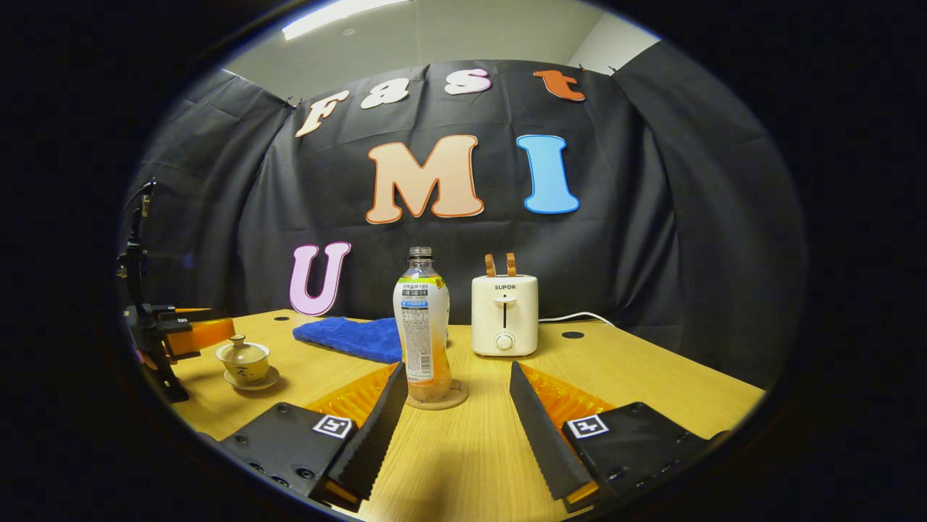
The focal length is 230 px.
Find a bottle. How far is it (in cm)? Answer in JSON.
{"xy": [420, 292], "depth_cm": 23.1}
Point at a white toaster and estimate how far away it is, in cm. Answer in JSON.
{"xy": [503, 299], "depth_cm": 39.1}
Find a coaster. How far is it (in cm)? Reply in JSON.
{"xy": [458, 392], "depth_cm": 27.7}
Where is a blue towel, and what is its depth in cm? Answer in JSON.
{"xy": [365, 339], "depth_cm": 42.4}
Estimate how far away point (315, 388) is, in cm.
23.9
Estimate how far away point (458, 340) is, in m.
0.534
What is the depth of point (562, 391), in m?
0.101
